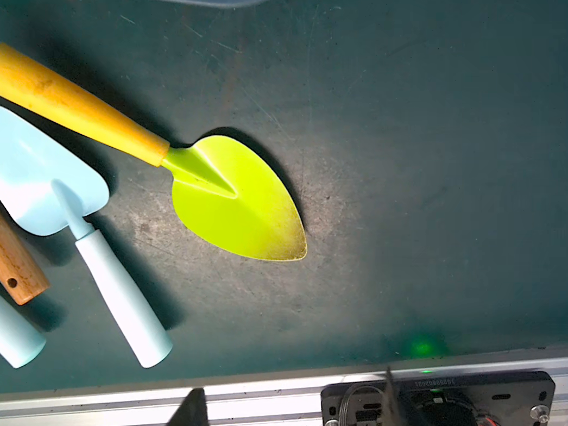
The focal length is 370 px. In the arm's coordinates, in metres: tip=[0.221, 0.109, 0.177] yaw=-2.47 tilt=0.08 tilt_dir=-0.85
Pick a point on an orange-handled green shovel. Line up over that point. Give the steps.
Orange-handled green shovel: at (232, 201)
Spot straight below the gripper: (298, 186)
Gap right in the picture ~ -0.045 m
Gap up in the picture ~ -0.009 m
Picture right, in the arm's axes = (cos(yaw), sin(yaw)) = (cos(-2.47), sin(-2.47)) = (-0.783, -0.622)
Picture up, in the arm's axes = (-sin(yaw), cos(yaw)) = (0.622, -0.783)
Move = gap right * picture right + gap up * picture up = -0.045 * (-0.783, -0.622) + (-0.009) * (0.622, -0.783) = (0.030, 0.035) m
Target = tip + move = (0.221, 0.109) + (0.030, 0.035) = (0.251, 0.144) m
Distance to move = sqrt(0.030**2 + 0.035**2) = 0.046 m
Lined up to begin with (within 0.02 m)? 0.046 >= 0.02, so no
